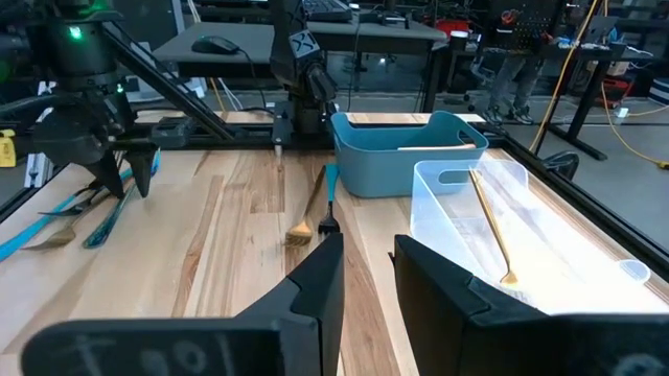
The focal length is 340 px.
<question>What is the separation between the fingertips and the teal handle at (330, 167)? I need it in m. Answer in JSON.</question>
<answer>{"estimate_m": 0.432}</answer>
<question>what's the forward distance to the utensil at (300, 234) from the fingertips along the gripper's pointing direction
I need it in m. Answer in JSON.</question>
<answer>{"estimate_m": 0.250}</answer>
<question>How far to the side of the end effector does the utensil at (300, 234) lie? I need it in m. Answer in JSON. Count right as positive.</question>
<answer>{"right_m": -0.058}</answer>
